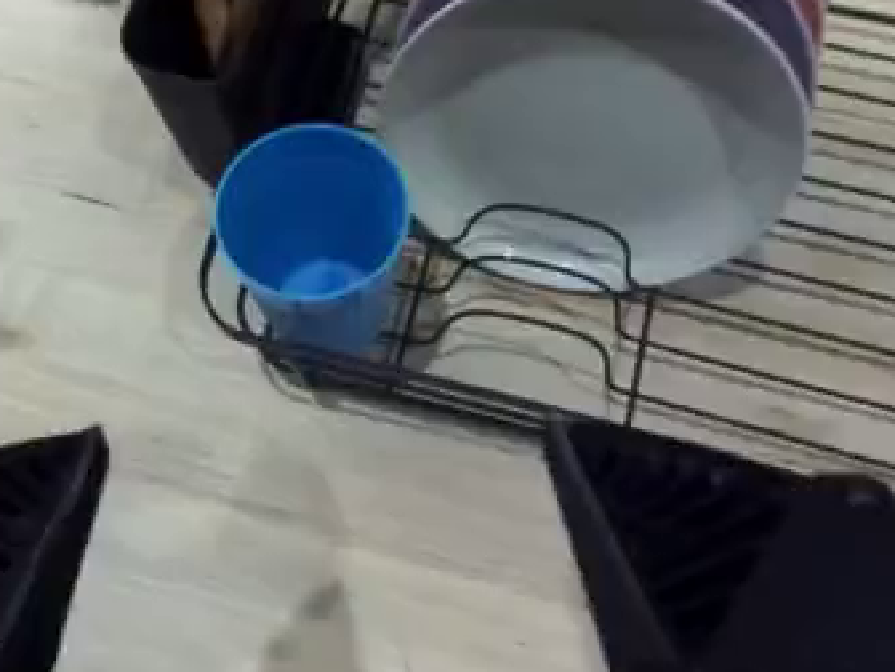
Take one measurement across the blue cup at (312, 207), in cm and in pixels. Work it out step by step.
True size ≈ 8.9 cm
Edges: (286, 341), (329, 126)
Size in pixels = √((329 − 286)² + (341 − 126)²) = 219 px
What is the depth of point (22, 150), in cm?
53.0
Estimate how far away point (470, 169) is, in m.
0.456
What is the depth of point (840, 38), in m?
0.525
